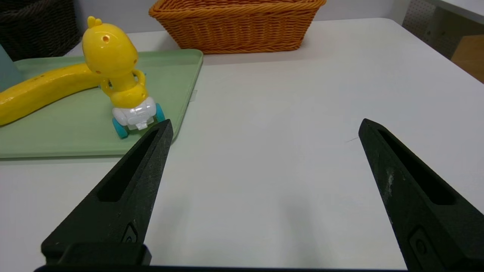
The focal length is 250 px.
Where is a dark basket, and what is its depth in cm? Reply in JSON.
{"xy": [39, 31], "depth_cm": 45.0}
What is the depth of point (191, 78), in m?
0.394
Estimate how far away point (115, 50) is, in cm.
23.9
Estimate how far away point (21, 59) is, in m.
0.481
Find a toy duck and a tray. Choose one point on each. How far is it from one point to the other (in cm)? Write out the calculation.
Toy duck: pixel (108, 47), depth ≈ 23.5 cm
Tray: pixel (68, 129), depth ≈ 31.3 cm
Gap across the image ≈ 12.2 cm
Depth gap = 31.3 − 23.5 = 7.8 cm
Total distance = √(gap across the image² + depth gap²) = √(12.2² + 7.8²) = 14.5 cm
